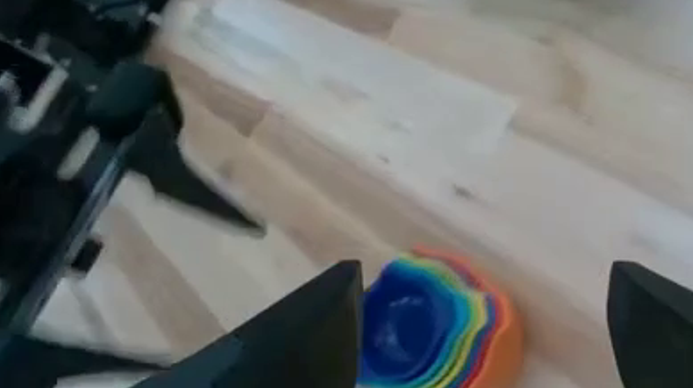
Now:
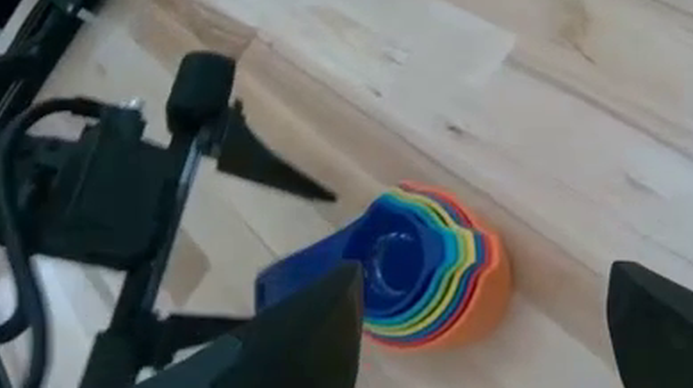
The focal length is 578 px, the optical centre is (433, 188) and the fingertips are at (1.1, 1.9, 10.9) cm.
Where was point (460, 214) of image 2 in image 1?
[470, 278]
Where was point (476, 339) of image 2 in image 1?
out of view
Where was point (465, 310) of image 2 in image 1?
[479, 372]
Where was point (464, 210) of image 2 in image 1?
[475, 273]
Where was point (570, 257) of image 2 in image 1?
[583, 317]
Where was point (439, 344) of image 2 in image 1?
out of view
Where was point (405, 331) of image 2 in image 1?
out of view
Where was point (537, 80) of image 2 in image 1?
[539, 144]
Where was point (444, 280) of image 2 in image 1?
[456, 343]
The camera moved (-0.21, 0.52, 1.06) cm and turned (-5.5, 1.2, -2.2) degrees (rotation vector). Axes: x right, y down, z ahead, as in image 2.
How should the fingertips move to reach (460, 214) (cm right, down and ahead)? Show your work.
Match in image 1: (470, 278)
Lens distortion: small
With the camera's turn undone = (470, 278) rotated by (5.5, -1.2, 2.2) degrees = (455, 223)
Disparity in y = 223 - 214 = 9 px, too small to triangulate
Depth by eye ≈ 29.9 cm
Right of the camera = (x - centre x) · depth / focal length = (460 - 433) · 29.9 / 578 = 1.4 cm
Down from the camera = (y - centre y) · depth / focal length = (214 - 188) · 29.9 / 578 = 1.3 cm
From the fingertips = (right, down, depth) - fingertips = (1.4, 1.3, 29.9) - (1.1, 1.9, 10.9) = (0.3, -0.6, 19.0) cm
Between the fingers? no
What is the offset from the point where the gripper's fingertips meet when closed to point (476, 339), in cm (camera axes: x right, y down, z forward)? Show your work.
Match in image 1: out of view, so can't triangulate
Depth by eye ≈ 32.3 cm
Right of the camera = (x - centre x) · depth / focal length = (476 - 433) · 32.3 / 578 = 2.4 cm
Down from the camera = (y - centre y) · depth / focal length = (339 - 188) · 32.3 / 578 = 8.4 cm
From the fingertips = (right, down, depth) - fingertips = (2.4, 8.4, 32.3) - (1.1, 1.9, 10.9) = (1.3, 6.5, 21.4) cm
Between the fingers? no
